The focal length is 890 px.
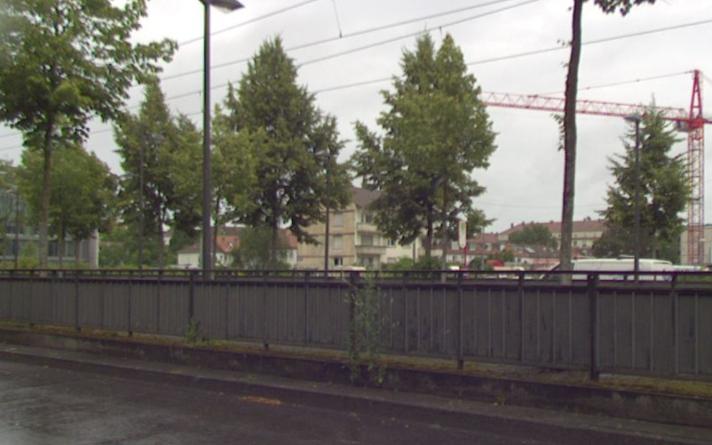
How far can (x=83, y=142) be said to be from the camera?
1502cm

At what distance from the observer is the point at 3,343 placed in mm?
14549

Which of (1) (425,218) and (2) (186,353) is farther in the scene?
(1) (425,218)

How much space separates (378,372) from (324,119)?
3783 centimetres

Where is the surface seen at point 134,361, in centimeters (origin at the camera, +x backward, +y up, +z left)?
(-1177, -179, 294)

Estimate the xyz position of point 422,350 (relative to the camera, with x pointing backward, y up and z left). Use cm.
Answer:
(-882, -125, -66)

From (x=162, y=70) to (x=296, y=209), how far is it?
28.8m

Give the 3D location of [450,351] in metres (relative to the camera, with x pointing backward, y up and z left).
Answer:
(-8.62, -1.22, -0.93)

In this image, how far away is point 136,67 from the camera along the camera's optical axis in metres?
15.2

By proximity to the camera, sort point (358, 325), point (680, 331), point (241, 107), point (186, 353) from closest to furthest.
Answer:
point (680, 331)
point (358, 325)
point (186, 353)
point (241, 107)

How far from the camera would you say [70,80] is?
14.0 m

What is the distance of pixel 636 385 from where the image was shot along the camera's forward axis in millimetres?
7296

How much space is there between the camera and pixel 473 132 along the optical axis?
74.2 feet

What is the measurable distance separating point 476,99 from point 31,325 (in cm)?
1363

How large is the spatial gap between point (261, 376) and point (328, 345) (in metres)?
0.91

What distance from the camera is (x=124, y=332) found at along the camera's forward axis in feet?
41.4

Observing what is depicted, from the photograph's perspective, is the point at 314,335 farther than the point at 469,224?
No

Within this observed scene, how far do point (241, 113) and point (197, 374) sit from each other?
3379cm

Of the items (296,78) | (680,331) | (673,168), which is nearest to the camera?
(680,331)

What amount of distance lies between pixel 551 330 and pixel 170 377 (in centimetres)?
478

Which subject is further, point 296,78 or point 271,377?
point 296,78

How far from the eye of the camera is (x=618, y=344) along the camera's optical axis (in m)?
7.42

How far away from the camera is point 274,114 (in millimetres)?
44984
